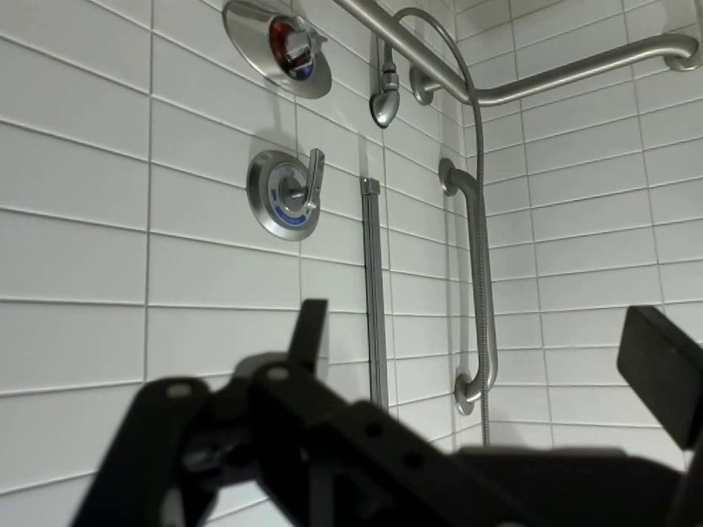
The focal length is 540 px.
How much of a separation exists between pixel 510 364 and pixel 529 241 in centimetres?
25.9

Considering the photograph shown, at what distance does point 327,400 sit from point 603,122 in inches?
43.94

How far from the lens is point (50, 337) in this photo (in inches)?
18.39

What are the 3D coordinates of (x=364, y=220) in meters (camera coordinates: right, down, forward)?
(0.021, -0.069, 0.867)

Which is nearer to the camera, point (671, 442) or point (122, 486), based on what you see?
point (122, 486)

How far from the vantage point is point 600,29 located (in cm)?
106.8

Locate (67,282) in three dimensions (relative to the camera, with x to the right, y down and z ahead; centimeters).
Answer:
(-24.9, 1.6, 48.4)

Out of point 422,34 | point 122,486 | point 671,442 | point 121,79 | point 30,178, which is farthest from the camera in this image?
point 422,34

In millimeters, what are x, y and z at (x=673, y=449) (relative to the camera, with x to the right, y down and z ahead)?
(556, 323, 901)

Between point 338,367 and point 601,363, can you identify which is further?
point 601,363

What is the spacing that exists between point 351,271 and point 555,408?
52.4 cm

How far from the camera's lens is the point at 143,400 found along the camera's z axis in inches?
4.09

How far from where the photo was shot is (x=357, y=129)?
0.896 m

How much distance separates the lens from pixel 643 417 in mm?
947

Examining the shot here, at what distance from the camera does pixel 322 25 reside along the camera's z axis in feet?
2.816

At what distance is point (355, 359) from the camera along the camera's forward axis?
0.796 metres

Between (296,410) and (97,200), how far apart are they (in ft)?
1.588

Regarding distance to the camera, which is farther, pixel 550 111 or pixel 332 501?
pixel 550 111

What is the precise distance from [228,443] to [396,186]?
0.881m

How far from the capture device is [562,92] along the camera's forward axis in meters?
1.106

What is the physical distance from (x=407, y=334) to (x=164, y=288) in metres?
0.470

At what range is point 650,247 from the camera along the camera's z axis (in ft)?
3.175

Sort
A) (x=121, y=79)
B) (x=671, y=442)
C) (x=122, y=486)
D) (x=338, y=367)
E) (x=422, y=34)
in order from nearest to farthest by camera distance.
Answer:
(x=122, y=486) → (x=121, y=79) → (x=338, y=367) → (x=671, y=442) → (x=422, y=34)
